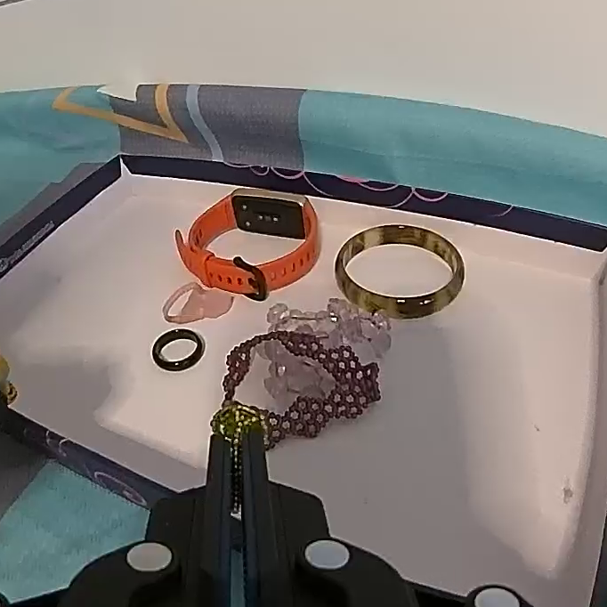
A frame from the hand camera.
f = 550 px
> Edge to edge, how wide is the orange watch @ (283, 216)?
69 millimeters
